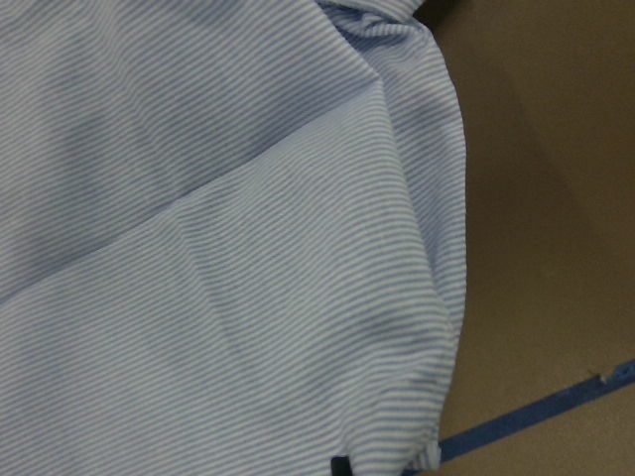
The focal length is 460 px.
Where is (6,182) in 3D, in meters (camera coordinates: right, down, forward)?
(-0.159, -0.027, 0.232)

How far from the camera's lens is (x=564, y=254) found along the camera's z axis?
0.209m

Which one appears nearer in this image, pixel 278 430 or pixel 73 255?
pixel 278 430

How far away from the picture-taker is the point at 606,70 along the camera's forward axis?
207mm

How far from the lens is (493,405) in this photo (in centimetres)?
21.2

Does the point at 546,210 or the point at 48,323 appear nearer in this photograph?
the point at 546,210

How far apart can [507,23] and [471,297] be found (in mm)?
127

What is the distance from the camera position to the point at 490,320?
21.2 centimetres

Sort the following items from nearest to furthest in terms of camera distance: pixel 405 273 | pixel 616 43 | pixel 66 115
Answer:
pixel 405 273
pixel 616 43
pixel 66 115

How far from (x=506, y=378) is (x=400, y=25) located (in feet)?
0.559

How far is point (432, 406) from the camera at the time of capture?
157 mm

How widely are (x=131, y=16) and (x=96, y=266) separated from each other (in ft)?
0.402

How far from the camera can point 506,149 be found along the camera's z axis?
21.0 centimetres

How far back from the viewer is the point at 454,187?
0.667ft

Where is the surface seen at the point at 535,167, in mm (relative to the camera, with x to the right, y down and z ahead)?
(99, -32, 209)

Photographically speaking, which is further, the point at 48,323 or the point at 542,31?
the point at 48,323

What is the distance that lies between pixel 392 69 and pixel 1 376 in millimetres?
243

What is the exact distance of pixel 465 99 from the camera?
21.1 centimetres

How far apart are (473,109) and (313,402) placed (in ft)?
0.486

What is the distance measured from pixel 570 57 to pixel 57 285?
272 millimetres

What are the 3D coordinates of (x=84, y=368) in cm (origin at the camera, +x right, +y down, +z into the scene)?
(-11.7, 6.6, 22.9)

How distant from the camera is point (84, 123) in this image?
9.03 inches

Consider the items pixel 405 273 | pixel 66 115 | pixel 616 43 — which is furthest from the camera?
pixel 66 115
